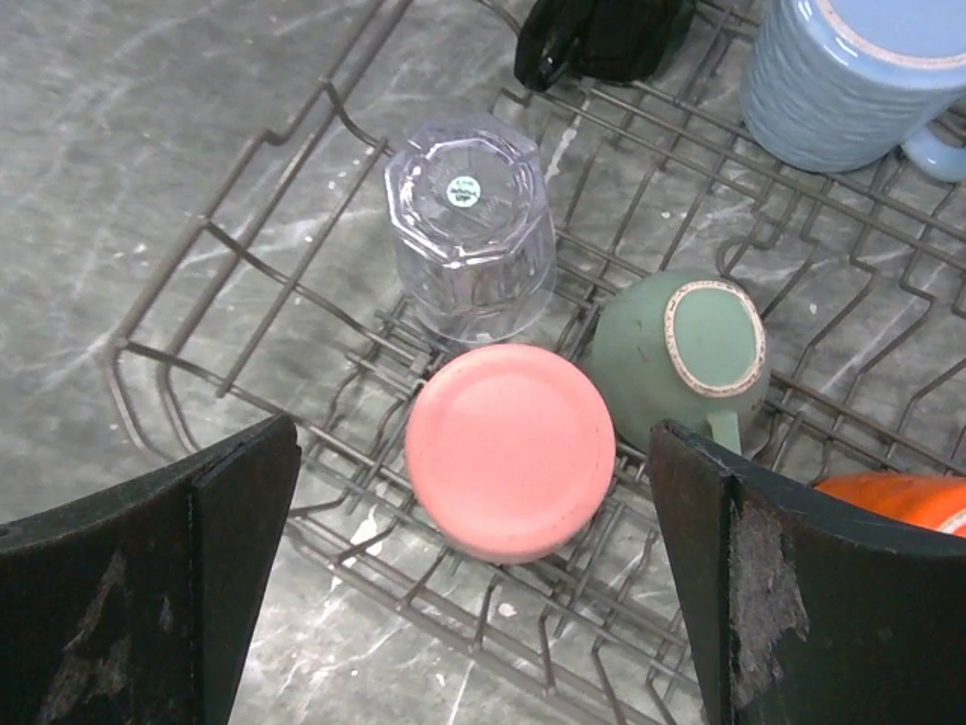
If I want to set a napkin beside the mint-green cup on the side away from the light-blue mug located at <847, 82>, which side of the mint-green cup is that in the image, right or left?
left

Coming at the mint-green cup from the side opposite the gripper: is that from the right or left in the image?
right

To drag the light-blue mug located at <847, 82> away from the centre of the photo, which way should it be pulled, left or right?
right

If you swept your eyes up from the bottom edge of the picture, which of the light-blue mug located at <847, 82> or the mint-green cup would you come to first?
the mint-green cup

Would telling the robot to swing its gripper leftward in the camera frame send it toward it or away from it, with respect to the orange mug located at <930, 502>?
away from it

